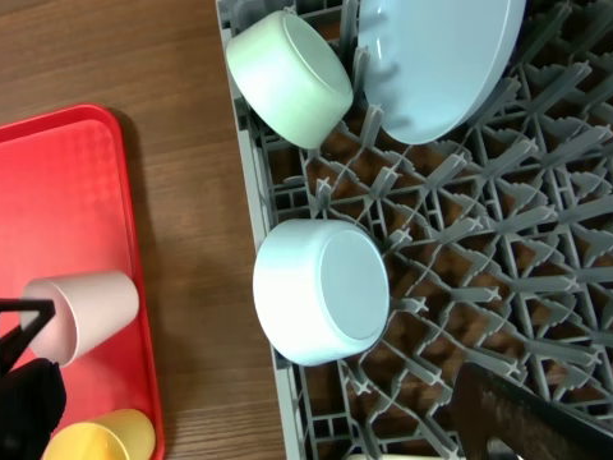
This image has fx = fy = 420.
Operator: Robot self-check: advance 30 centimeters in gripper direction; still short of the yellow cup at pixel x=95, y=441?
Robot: No
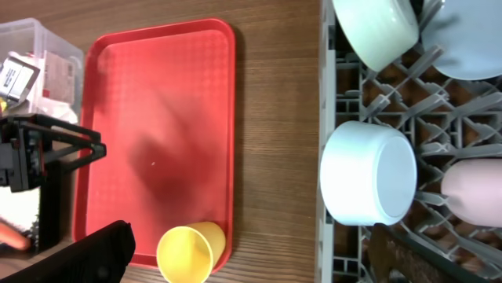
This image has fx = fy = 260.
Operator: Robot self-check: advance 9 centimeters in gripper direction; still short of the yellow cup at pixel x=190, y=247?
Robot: Yes
